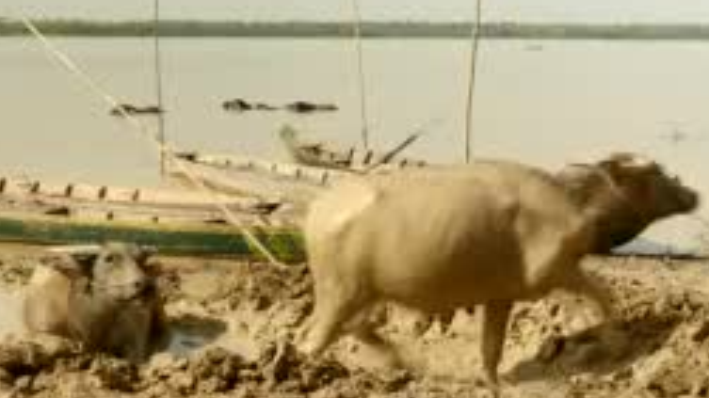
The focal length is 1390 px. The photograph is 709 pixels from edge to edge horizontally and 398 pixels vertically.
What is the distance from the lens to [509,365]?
8.57m

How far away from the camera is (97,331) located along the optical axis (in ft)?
28.6

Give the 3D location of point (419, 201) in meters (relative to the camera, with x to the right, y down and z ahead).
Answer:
(0.34, 0.02, 7.26)

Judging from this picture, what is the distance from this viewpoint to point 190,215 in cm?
1286

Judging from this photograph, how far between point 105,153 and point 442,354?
17.5 metres

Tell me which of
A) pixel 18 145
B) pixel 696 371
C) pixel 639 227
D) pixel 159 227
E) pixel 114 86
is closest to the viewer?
pixel 696 371

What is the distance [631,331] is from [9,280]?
578cm

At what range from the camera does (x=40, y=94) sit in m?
46.2

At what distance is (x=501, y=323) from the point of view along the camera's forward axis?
7.71 meters

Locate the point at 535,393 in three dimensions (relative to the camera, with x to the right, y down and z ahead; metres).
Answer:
(0.90, 0.97, 6.91)

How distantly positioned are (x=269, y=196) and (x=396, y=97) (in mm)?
34285

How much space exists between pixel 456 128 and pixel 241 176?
1913cm

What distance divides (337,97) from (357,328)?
40.6 metres

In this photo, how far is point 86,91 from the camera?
48.2m

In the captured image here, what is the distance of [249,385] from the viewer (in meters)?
6.87

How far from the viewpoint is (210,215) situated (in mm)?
12819

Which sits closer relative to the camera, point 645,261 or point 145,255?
point 145,255

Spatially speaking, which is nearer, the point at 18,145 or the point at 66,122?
the point at 18,145

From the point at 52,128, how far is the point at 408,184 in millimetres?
24973

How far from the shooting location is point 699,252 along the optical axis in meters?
14.3

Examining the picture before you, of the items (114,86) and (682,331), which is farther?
(114,86)

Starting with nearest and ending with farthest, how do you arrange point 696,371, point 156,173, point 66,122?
point 696,371
point 156,173
point 66,122

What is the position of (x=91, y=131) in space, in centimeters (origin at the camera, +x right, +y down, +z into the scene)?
(-589, -152, 3092)
